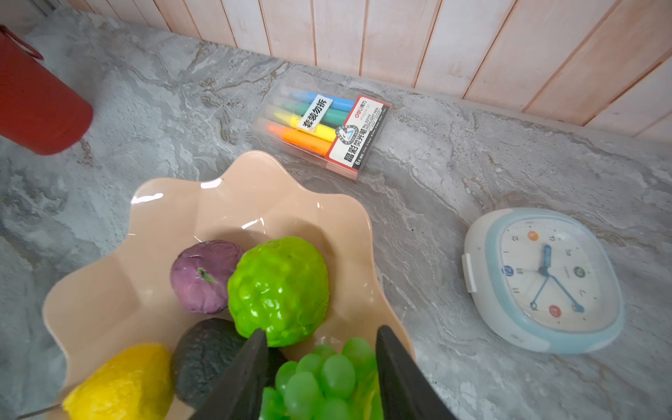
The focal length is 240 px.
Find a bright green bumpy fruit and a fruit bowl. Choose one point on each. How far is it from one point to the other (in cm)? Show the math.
Bright green bumpy fruit: at (278, 283), depth ≈ 14.9 cm
Fruit bowl: at (113, 307), depth ≈ 19.0 cm
Difference in the image plane ≈ 14.4 cm
Depth difference = 19.0 − 14.9 = 4.1 cm
Total distance = √(difference in the image plane² + depth difference²) = √(14.4² + 4.1²) = 15.0 cm
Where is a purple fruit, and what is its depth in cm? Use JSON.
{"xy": [204, 266], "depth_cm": 17.4}
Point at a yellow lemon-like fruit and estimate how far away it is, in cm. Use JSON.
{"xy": [127, 391], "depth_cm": 14.3}
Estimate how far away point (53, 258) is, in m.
0.257
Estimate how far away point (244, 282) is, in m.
0.153
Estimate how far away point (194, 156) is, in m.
0.289
